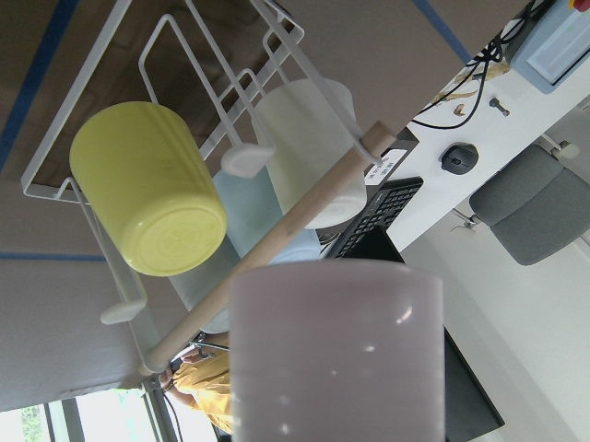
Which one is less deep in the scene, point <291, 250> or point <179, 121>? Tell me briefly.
The nearer one is point <179, 121>.

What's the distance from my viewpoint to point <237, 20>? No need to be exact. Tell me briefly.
Its depth is about 32 cm.

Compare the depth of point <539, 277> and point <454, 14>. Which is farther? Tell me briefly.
It would be point <539, 277>.

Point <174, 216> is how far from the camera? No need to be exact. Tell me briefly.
21 cm or so.

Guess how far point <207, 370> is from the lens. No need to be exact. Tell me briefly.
Point <207, 370> sits about 153 cm away.

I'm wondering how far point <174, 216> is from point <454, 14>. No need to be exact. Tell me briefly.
Just about 37 cm.

